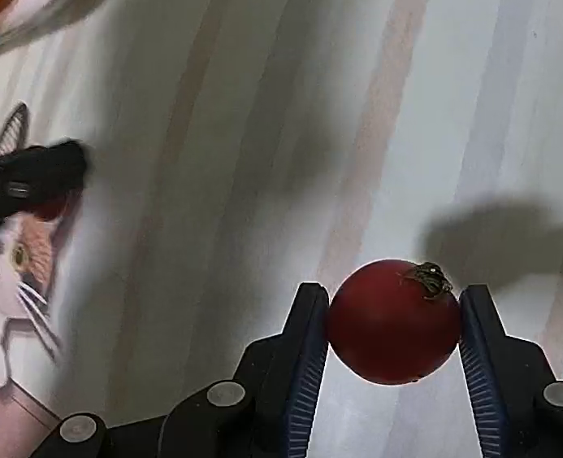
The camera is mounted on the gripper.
<question>The bigger red fruit at pixel (393, 332) closer than 20 centimetres to the lens? Reply YES or NO.</question>
<answer>YES</answer>
<question>What's the camera's distance to the spot at pixel (299, 137)?</question>
<answer>18.6 centimetres</answer>
<question>What's the camera depth reading for the spot at pixel (60, 99)?</question>
<answer>24.3 centimetres</answer>
<question>The spot at pixel (343, 346) — depth?</question>
<answer>11.4 centimetres</answer>
<question>Find the depth of the spot at pixel (369, 394).</question>
<answer>17.2 centimetres</answer>
<question>Would you say the spot at pixel (245, 20) lies more than 8 centimetres from where the camera is? Reply YES or NO.</question>
<answer>YES</answer>
